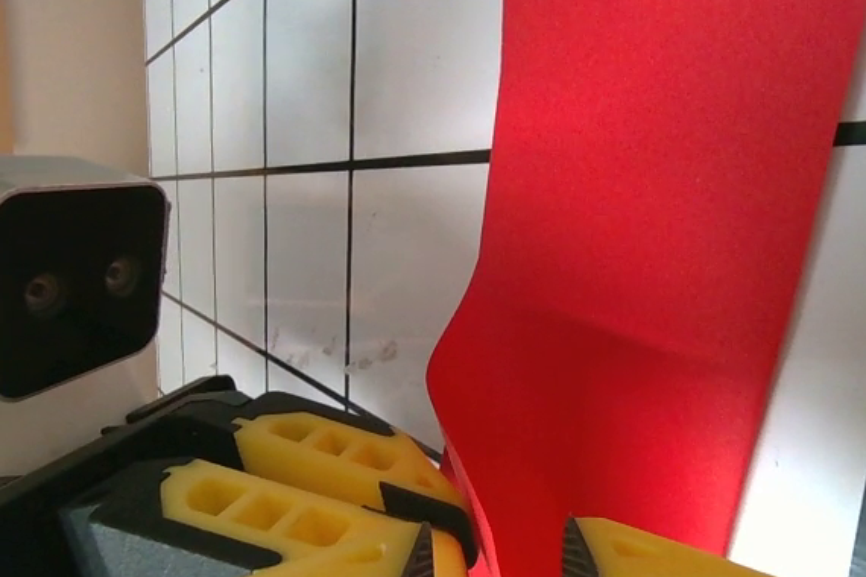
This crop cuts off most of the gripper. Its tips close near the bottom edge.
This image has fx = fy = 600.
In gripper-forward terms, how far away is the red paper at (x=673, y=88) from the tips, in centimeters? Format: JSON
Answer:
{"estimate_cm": 6.9}
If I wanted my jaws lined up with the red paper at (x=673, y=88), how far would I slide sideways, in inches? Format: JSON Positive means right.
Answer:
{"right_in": 1.5}
